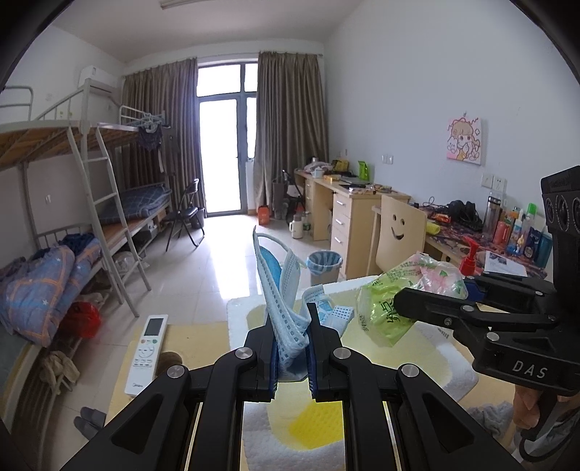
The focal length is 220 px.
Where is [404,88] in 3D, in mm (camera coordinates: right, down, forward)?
(950, -1381, 1325)

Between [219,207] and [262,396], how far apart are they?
12.187 feet

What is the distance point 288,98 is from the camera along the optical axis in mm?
2806

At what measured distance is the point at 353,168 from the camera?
2537 mm

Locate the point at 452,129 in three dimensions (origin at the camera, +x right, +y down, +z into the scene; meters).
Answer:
(1.056, -0.807, 1.015)

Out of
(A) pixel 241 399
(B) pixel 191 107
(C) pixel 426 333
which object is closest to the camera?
(A) pixel 241 399

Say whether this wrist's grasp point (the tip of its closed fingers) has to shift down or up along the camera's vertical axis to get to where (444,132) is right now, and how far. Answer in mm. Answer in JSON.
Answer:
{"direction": "up", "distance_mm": 854}

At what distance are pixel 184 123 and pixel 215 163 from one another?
864mm

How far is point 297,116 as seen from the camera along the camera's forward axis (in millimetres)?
2967

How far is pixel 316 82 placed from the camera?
9.049 feet

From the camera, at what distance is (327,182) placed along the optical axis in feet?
6.917

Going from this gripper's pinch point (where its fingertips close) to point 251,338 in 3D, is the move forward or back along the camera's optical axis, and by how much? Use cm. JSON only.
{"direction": "back", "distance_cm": 4.1}

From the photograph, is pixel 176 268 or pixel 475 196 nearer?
pixel 475 196

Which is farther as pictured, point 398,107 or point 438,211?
point 398,107

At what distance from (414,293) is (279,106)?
3.504 meters

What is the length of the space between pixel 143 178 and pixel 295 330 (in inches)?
149.83

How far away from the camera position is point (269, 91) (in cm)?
272.6

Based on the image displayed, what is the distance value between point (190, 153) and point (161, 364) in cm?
335.1

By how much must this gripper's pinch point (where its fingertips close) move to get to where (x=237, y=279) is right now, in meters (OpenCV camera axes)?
(-0.468, 0.200, 1.772)

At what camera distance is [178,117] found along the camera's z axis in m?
2.564

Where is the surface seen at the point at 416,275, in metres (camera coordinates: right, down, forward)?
(0.082, 0.015, 0.129)

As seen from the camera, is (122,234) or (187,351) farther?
(122,234)

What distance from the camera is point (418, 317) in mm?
113

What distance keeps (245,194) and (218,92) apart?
180.7 centimetres

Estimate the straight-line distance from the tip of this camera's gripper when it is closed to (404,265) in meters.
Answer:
0.082

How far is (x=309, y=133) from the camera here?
10.202ft

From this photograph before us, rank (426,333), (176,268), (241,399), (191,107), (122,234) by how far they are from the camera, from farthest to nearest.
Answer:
(191,107), (176,268), (122,234), (426,333), (241,399)
